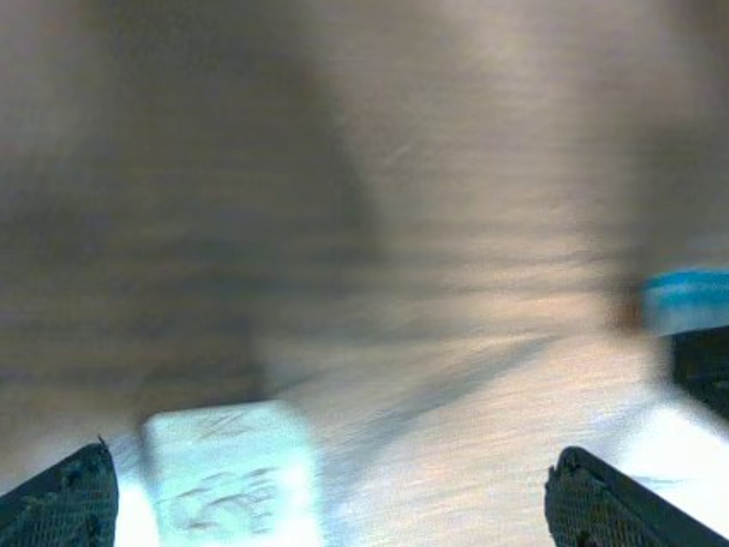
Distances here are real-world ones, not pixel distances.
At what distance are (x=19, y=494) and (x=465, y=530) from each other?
131 millimetres

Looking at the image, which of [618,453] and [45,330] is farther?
[618,453]

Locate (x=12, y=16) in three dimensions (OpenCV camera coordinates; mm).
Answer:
(-79, -58, 120)

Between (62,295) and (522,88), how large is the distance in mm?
146

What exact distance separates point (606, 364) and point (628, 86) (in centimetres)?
9.7

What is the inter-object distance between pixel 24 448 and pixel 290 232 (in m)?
0.080

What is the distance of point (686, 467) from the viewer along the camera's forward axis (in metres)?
0.206

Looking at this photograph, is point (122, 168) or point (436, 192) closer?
point (122, 168)

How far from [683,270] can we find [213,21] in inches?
7.11

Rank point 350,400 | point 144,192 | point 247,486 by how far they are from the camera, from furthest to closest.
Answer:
point 350,400 → point 144,192 → point 247,486

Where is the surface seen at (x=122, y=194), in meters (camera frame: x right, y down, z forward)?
(-0.057, -0.019, 0.128)

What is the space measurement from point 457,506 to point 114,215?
0.125 metres

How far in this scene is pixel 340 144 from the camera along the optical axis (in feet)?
0.500

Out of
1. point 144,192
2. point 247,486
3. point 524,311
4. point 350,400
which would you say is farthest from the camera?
point 524,311

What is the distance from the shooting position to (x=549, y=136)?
0.603 ft

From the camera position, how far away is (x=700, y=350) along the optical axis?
0.181m

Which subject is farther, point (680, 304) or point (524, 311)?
point (680, 304)

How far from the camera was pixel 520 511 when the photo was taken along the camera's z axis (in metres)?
0.174

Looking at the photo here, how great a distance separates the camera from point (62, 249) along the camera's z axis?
0.403 feet

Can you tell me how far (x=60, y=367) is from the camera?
0.400ft

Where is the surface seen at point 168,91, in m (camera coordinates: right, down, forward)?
(-0.048, -0.044, 0.134)

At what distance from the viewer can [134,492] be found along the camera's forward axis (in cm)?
12.7

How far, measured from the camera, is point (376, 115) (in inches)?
6.19
